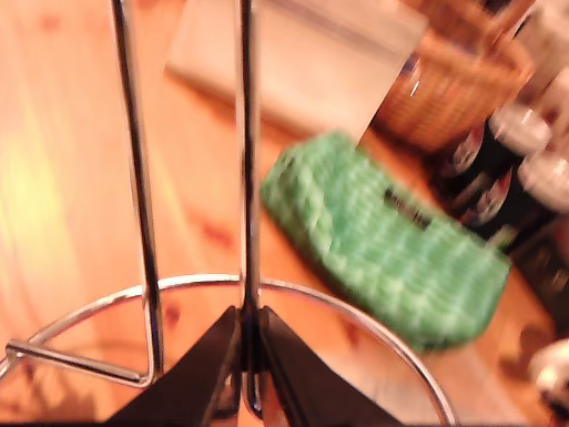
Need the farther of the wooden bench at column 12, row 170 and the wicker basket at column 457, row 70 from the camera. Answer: The wicker basket.
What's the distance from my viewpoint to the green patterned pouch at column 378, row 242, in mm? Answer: Roughly 439 millimetres.
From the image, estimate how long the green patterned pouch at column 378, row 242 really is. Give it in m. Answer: Roughly 0.21 metres.
